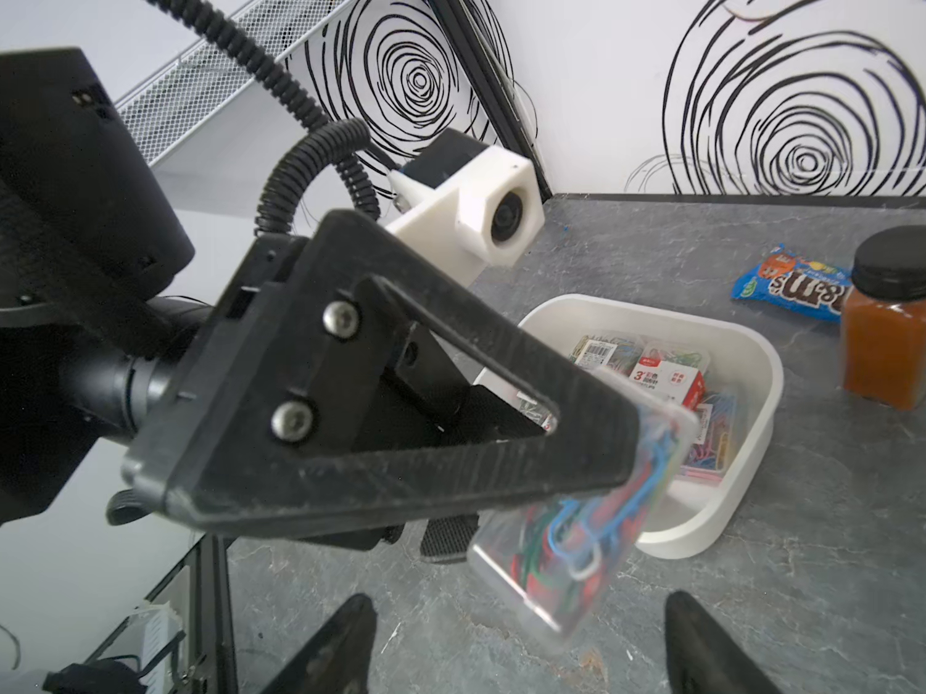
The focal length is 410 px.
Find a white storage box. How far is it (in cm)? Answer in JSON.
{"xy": [767, 385], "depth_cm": 27.4}
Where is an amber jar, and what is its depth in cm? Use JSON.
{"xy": [899, 327], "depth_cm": 22.6}
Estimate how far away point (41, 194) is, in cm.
10.6
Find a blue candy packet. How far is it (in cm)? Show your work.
Position in the image: (793, 289)
Endpoints: (786, 309), (799, 256)
Apparent size = √((799 − 786)² + (309 − 256)²) = 55 px
True size ≈ 4.6 cm
Distance from the camera = focal length × true size / apparent size = 410 × 4.6 / 55 = 34.3 cm
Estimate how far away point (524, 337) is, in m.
0.091
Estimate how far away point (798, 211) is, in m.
0.417
